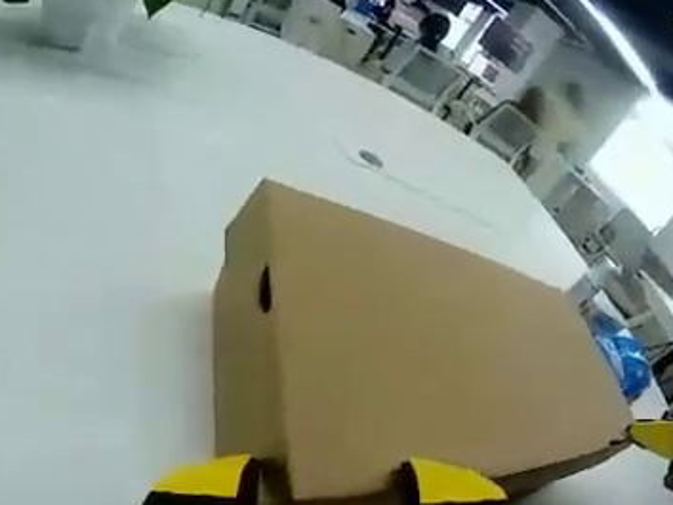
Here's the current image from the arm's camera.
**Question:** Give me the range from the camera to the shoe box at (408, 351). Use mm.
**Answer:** Estimated at 153 millimeters.

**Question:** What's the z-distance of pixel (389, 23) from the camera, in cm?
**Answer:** 284.0 centimeters from the camera.

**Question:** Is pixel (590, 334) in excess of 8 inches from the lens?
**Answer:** Yes

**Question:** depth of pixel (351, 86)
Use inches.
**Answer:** Approximately 34.1 inches.

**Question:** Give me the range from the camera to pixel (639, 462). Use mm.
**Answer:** Roughly 368 millimeters.

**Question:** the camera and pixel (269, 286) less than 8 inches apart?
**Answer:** Yes

